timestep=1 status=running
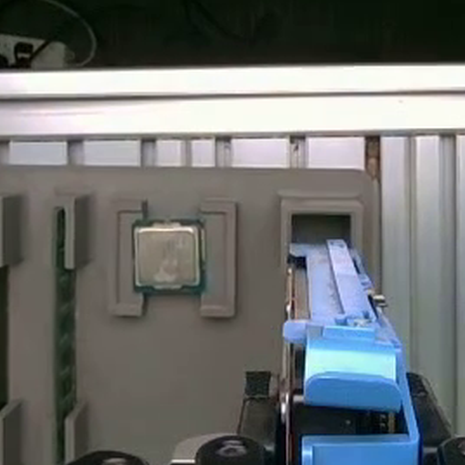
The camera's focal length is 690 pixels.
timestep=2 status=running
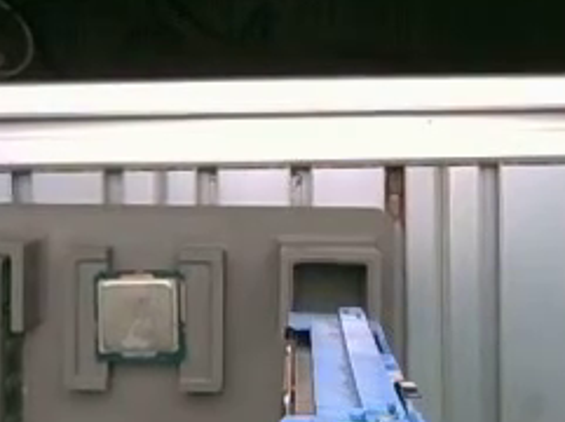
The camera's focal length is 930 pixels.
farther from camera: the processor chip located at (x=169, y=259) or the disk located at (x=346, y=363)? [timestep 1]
The processor chip is more distant.

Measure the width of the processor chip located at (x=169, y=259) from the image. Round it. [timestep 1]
It measures about 3 centimetres.

